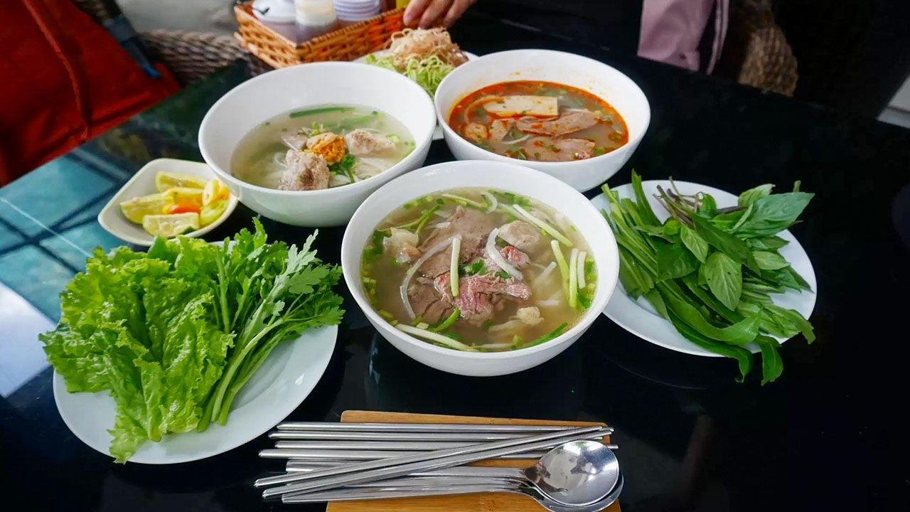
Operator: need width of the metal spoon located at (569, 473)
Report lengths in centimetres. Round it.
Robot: 4 cm
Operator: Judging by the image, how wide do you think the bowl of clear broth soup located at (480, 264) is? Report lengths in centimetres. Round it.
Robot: 21 cm
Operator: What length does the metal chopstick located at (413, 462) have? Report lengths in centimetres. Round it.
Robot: 21 cm
